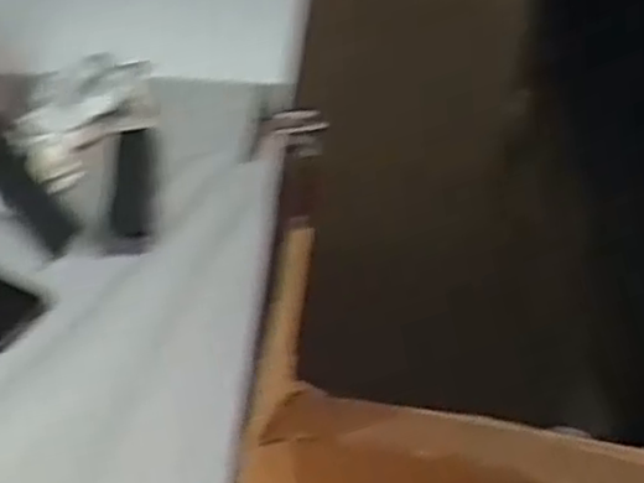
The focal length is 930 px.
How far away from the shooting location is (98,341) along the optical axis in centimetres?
72.3

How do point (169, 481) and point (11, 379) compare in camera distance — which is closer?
point (169, 481)

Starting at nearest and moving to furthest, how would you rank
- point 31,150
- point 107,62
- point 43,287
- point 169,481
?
1. point 169,481
2. point 43,287
3. point 31,150
4. point 107,62

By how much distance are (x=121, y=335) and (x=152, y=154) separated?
23.4 cm

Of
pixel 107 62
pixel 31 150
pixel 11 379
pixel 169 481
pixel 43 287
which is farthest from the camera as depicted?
pixel 107 62

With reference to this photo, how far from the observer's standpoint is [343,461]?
1033mm

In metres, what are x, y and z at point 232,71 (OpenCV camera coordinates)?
(-0.106, -0.199, 1.093)

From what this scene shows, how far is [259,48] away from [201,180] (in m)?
0.302

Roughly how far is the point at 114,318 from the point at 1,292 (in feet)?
0.371

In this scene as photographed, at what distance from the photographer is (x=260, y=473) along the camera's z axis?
3.495 ft

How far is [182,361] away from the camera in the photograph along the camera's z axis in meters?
0.698

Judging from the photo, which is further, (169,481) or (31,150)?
(31,150)

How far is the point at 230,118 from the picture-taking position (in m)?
0.952

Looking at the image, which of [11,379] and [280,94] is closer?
[11,379]

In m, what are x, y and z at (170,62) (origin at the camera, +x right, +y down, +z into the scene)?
(-0.184, -0.217, 1.126)

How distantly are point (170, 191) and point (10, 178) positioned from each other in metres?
0.150

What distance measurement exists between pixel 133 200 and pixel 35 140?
118mm

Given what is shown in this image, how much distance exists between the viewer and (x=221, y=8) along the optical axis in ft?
3.930

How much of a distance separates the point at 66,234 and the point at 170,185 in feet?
0.361

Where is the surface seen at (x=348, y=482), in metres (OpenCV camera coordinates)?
(0.029, 0.268, 1.037)

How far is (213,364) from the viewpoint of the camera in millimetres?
699

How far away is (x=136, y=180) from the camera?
869mm

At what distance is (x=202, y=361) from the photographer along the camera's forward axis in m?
0.700
